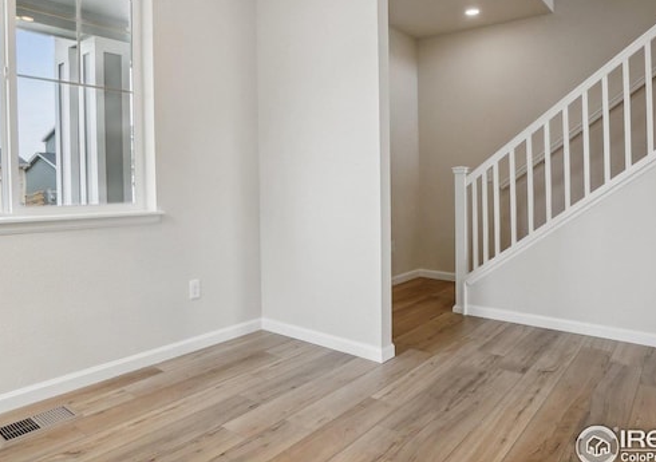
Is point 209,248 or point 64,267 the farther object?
point 209,248

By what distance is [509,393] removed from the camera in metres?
2.54

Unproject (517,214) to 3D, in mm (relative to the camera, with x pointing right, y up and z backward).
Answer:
(1897, 168, -4974)

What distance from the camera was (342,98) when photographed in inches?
119

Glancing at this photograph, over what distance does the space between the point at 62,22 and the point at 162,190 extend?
1.04m

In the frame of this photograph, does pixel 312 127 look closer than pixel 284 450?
No

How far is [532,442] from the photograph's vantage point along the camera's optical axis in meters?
2.07

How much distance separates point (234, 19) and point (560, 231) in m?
2.71

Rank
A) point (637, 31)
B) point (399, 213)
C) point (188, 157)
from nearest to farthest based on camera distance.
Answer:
1. point (188, 157)
2. point (637, 31)
3. point (399, 213)

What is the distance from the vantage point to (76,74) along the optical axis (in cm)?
260

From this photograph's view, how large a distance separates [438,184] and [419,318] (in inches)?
80.2

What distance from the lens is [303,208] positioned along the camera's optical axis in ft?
10.8

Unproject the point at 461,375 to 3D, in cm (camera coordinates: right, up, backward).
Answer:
(73, -79, -276)

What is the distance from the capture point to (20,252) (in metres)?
2.33

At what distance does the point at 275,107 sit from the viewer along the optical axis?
336cm

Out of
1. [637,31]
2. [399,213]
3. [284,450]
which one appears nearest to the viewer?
[284,450]

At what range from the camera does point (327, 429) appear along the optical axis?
2173 millimetres

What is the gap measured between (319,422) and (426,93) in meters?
4.18

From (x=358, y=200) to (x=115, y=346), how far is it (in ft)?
5.37

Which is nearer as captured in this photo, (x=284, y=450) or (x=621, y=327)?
(x=284, y=450)

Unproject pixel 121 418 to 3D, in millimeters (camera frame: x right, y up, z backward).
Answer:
(-952, -858, -2262)

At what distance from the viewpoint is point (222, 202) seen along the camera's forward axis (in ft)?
10.7

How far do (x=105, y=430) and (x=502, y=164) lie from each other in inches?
165
